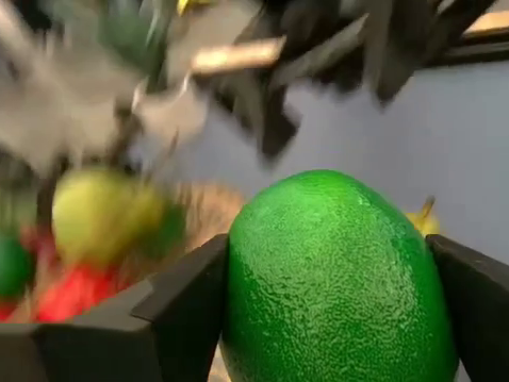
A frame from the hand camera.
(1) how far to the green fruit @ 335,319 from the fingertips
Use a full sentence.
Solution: Measured at the fingertips, my distance to the green fruit @ 335,319 is 3.6 centimetres.
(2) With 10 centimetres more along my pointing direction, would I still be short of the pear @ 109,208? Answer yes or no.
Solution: yes
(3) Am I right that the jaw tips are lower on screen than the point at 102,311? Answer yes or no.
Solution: No.
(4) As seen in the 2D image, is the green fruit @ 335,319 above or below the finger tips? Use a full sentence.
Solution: The green fruit @ 335,319 appears below the finger tips in the 2D image.
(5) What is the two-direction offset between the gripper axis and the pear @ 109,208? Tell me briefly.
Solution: You'd move 16.8 centimetres left and 5.2 centimetres down.
